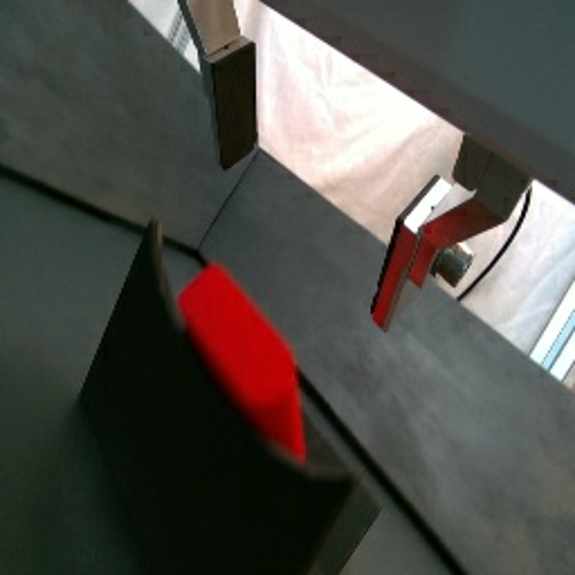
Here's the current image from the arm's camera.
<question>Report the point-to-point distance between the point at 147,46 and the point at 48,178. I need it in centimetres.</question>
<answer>19.1</answer>
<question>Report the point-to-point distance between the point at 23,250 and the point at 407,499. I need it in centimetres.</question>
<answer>32.2</answer>
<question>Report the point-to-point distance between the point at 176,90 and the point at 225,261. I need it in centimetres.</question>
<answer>18.1</answer>
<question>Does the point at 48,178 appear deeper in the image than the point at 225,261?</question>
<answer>no</answer>
